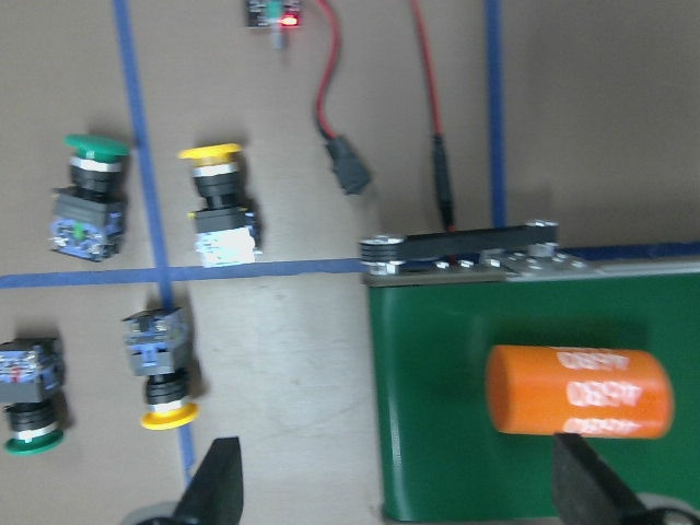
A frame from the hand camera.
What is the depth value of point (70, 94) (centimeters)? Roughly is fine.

It's about 32cm away.

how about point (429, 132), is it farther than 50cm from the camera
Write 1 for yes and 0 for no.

0

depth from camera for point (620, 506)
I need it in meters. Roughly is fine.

0.11m from the camera.

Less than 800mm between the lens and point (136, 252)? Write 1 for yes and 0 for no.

1

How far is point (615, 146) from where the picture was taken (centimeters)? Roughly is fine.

Depth: 32cm.

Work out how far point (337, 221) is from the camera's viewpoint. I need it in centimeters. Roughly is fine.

It's about 34cm away.

